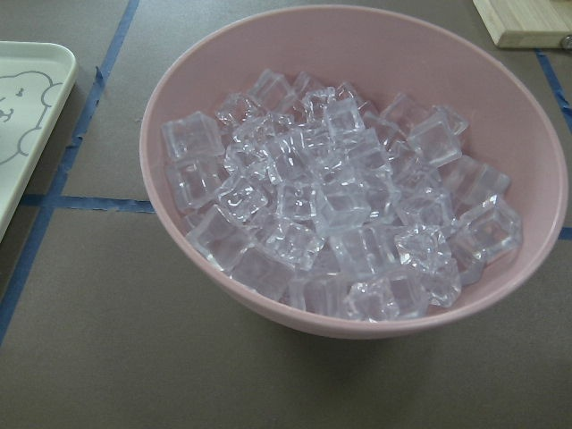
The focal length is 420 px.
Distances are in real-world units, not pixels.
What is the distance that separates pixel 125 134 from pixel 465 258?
255 millimetres

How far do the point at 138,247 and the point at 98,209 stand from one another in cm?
4.3

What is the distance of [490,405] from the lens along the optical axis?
0.23 m

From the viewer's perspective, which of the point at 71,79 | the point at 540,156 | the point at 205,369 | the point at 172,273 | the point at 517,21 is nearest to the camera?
the point at 540,156

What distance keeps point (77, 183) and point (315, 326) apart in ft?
0.71

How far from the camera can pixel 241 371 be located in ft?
0.76

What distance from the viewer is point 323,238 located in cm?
21.0

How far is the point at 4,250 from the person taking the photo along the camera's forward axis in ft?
0.86

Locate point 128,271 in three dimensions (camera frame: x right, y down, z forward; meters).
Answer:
(-0.099, 0.034, 0.260)

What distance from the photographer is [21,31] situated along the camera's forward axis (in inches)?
15.04

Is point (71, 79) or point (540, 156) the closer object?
point (540, 156)

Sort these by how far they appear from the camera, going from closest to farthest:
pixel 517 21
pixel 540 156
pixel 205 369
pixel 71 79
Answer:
pixel 540 156
pixel 205 369
pixel 71 79
pixel 517 21

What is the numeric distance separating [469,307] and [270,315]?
76mm

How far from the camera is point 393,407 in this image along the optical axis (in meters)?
0.22

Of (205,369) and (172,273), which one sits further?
(172,273)

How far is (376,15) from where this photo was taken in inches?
9.90

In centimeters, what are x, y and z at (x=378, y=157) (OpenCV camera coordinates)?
(5.3, -3.4, 24.0)

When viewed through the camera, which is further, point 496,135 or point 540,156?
point 496,135

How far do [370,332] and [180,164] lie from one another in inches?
4.90

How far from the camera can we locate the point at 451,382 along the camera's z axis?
0.761ft

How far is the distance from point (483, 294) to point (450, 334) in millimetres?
80

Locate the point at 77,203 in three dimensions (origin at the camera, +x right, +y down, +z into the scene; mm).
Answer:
(-143, -9, 285)

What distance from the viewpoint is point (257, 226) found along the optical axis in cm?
20.8
